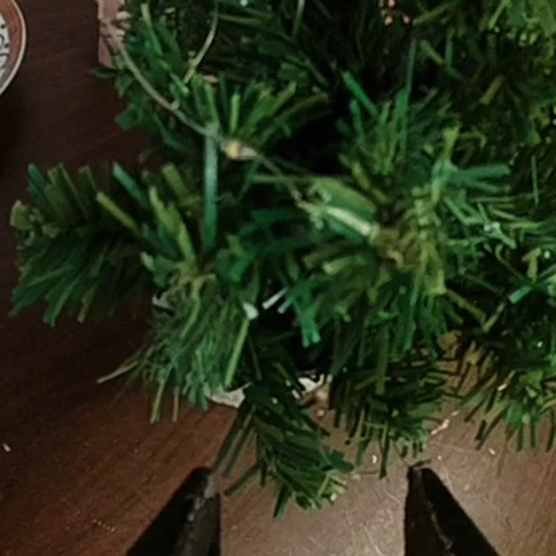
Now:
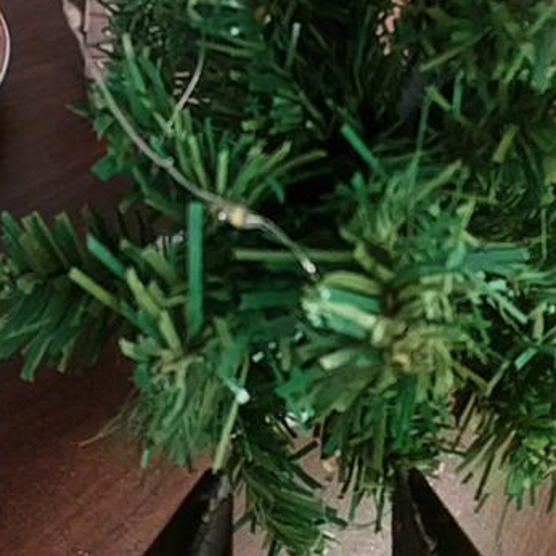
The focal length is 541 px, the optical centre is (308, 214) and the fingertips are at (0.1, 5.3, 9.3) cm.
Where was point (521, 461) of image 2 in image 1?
[520, 397]
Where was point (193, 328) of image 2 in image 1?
[208, 243]
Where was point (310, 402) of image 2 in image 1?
[315, 314]
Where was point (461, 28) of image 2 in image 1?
out of view
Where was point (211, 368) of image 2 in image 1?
[223, 284]
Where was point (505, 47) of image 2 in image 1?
[489, 2]
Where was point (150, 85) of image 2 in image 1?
[166, 50]
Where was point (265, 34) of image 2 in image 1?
[273, 5]
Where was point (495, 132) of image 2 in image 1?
[486, 85]
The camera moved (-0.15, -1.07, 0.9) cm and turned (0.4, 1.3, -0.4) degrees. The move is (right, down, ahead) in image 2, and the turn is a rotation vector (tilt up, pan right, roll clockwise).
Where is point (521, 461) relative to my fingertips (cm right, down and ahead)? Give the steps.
Match in image 1: (520, 397)
Lens distortion: too large to triangulate
Depth ≈ 10.2 cm
Right of the camera ≈ 4.6 cm
Down from the camera ≈ 5.3 cm
From the fingertips = (right, down, depth) − fingertips = (4.6, 5.3, 10.2) − (0.1, 5.3, 9.3) = (4.5, 0.0, 0.9) cm
Between the fingers? maybe
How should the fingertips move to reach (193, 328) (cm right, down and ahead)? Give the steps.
Match in image 1: (208, 243)
Lens distortion: small
Without the rotation = (208, 243) rotated by (-0.4, -1.3, 0.4) degrees = (195, 246)
Disparity in y = 246 − 328 = -82 px
Pixels from centre = 246 − 214 = 32 px
Depth = (focal length × move down − pixels from centre × move ahead) ÷ disparity = (541 × (-1.07) − 32 × 0.9) ÷ (-82) = (-578.87 − 28.8) ÷ (-82) = -607.67 ÷ (-82) = 7.4 cm
Right of the camera = (x − centre x) × depth ÷ focal length = (193 − 308) × 7.4 ÷ 541 = -1.6 cm
Down from the camera = (y − centre y) × depth ÷ focal length = (328 − 214) × 7.4 ÷ 541 = 1.6 cm
From the fingertips = (right, down, depth) − fingertips = (-1.6, 1.6, 7.4) − (0.1, 5.3, 9.3) = (-1.7, -3.7, -1.9) cm
Between the fingers? no
